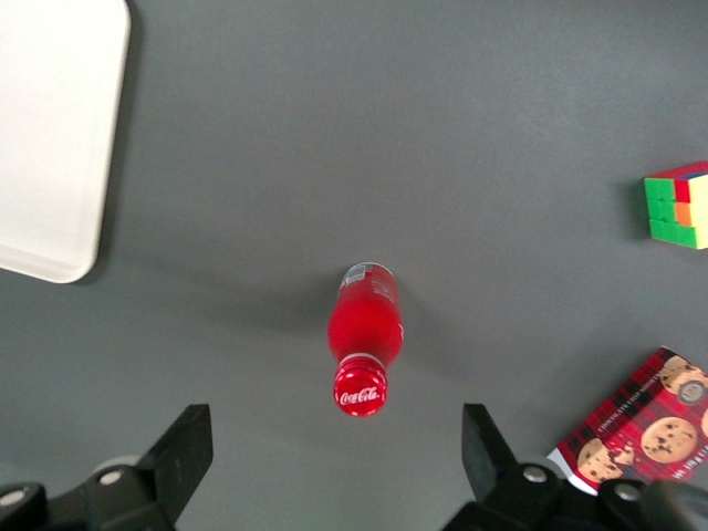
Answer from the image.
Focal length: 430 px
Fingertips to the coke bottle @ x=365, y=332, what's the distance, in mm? 113
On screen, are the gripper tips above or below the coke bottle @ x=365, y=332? below
